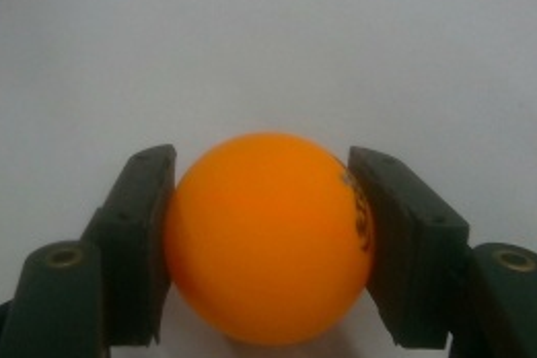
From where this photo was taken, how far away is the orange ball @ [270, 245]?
6.5 cm
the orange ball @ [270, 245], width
3.4 cm
